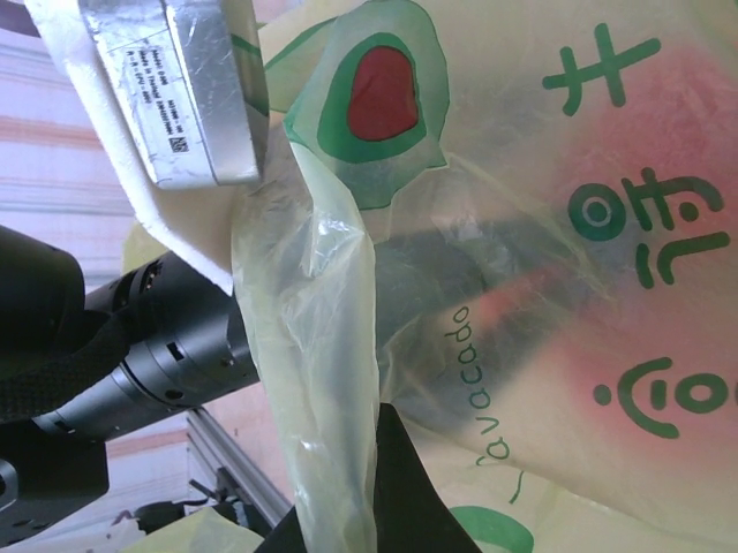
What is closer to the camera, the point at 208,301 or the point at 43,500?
the point at 208,301

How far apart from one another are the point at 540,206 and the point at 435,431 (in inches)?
4.29

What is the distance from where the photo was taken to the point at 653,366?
16.6cm

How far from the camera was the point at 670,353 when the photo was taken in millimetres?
162

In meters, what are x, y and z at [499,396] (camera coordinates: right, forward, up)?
(0.058, 0.198, -0.054)

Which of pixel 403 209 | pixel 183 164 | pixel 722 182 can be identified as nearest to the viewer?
pixel 183 164

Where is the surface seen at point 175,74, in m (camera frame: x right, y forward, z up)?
(-0.034, 0.080, 0.035)

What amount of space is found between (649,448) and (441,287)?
0.101 meters

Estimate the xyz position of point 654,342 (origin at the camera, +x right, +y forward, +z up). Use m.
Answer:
(0.105, 0.165, -0.025)

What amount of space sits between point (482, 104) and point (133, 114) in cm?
15.6

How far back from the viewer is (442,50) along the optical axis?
200 millimetres

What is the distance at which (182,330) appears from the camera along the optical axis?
0.457 feet

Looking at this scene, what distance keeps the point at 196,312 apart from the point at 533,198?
14.0 cm

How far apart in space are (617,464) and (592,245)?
88mm

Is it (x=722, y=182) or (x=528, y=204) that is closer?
(x=722, y=182)

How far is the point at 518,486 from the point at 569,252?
105 mm

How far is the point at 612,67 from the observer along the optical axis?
0.561 ft

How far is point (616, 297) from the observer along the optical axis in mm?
173

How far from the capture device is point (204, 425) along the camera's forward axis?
0.724 meters

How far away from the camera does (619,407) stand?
175 millimetres

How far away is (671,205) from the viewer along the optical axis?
0.160 meters

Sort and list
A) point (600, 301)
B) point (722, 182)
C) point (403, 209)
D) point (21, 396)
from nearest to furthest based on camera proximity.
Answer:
1. point (21, 396)
2. point (722, 182)
3. point (600, 301)
4. point (403, 209)

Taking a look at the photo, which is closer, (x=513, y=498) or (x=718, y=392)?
(x=718, y=392)
